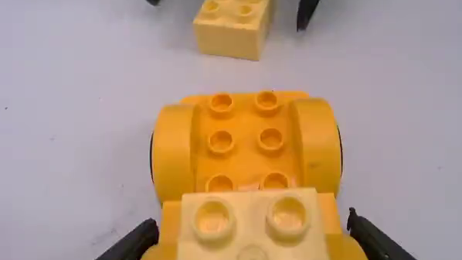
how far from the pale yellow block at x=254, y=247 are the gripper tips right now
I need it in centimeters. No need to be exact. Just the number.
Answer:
3
